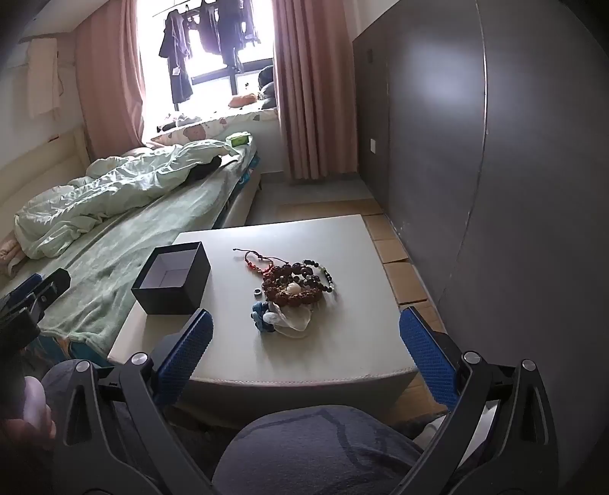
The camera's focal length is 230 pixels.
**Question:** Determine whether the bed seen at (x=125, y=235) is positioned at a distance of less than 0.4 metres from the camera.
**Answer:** No

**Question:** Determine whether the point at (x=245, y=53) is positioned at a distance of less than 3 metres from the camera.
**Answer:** Yes

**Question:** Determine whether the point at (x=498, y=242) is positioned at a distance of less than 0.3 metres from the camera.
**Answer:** No

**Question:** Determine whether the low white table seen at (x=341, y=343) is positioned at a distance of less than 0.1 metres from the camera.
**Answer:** No

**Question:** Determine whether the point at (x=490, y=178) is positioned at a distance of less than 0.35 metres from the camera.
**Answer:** No

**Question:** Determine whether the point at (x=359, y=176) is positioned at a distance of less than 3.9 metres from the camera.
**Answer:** Yes

